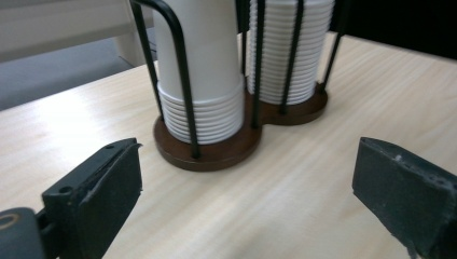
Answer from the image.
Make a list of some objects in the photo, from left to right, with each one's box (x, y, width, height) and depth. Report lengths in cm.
1. white paper cup stack: [153, 0, 91, 145]; 15.2 cm
2. brown wooden cup holder: [153, 83, 175, 89]; 20.0 cm
3. white paper cup stack: [248, 0, 86, 105]; 19.7 cm

